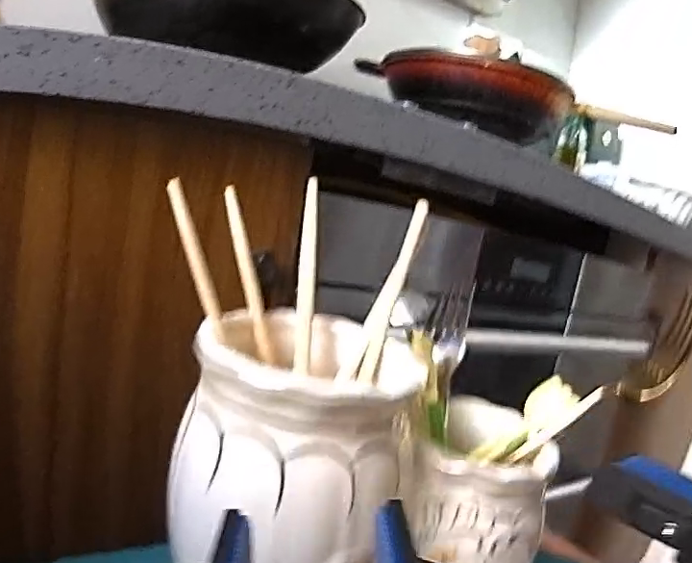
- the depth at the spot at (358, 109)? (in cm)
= 44.4
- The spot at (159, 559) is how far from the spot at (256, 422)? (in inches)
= 6.3
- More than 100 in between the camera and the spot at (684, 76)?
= No
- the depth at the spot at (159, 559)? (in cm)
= 27.9
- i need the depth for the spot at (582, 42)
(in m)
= 1.407
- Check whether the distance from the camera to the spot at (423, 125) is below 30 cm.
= No
